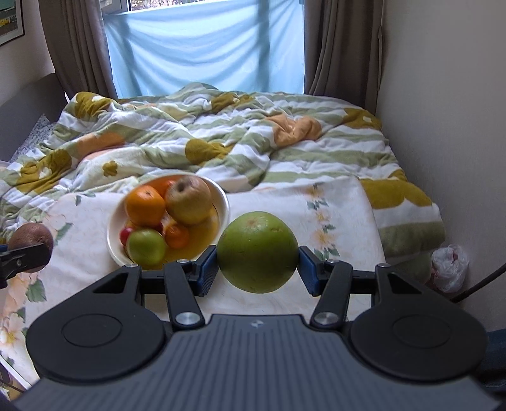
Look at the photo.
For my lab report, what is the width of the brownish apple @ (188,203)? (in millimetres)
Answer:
Just about 64 mm.
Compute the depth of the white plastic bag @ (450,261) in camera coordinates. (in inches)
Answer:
It's about 20.6 in away.
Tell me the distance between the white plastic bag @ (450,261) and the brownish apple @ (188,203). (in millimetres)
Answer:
753 mm
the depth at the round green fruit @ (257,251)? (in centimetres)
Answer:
About 11.6 cm from the camera.
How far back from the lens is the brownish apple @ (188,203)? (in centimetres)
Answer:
Looks like 30.8 cm.
